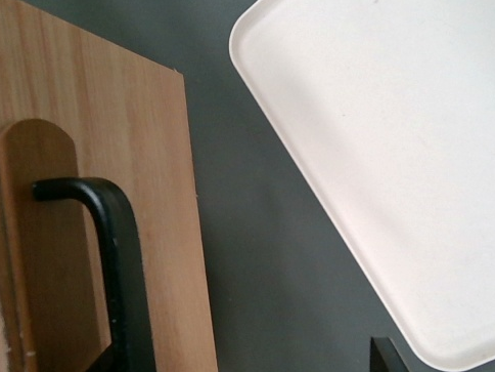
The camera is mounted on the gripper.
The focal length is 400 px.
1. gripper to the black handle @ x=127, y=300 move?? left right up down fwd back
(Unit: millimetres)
36 mm left, 29 mm up, 29 mm back.
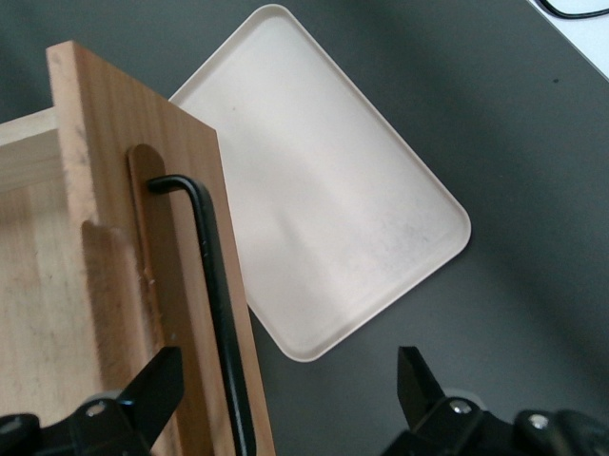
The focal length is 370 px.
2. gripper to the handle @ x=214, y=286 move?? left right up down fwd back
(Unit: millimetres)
38 mm left, 21 mm up, 30 mm forward.
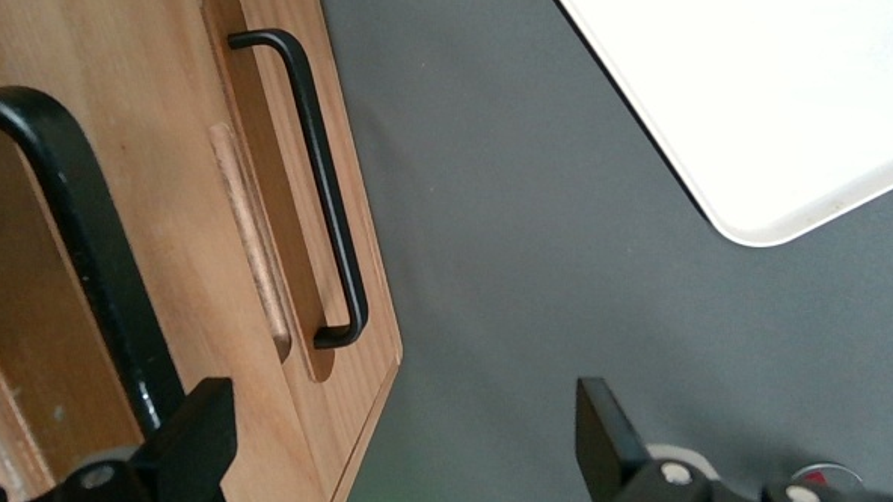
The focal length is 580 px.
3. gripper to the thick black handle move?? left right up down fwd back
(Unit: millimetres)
73 mm left, 49 mm up, 17 mm back.
